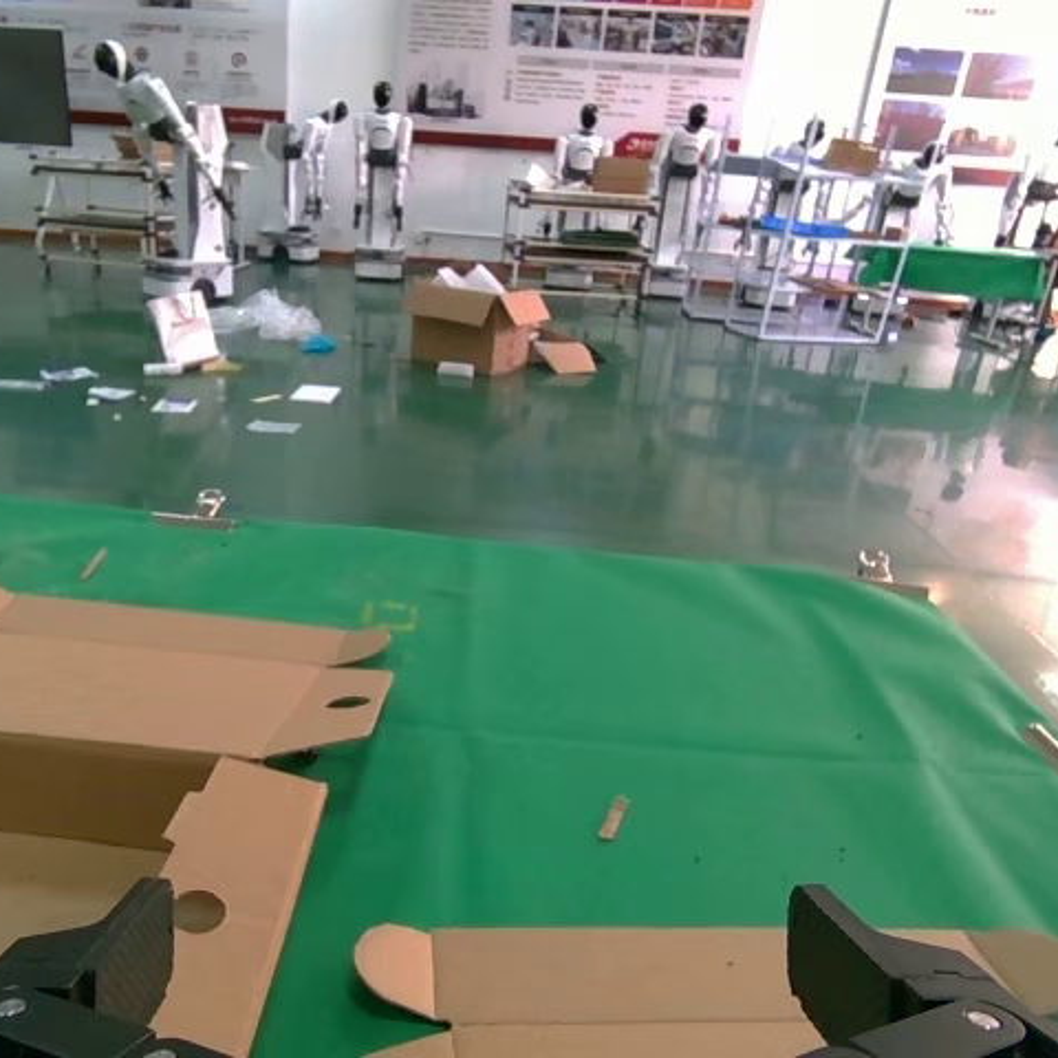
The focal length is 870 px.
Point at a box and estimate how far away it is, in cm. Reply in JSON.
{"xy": [477, 329], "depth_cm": 405.6}
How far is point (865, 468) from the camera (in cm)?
326.9
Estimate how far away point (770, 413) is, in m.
3.805
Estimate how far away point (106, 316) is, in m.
4.620
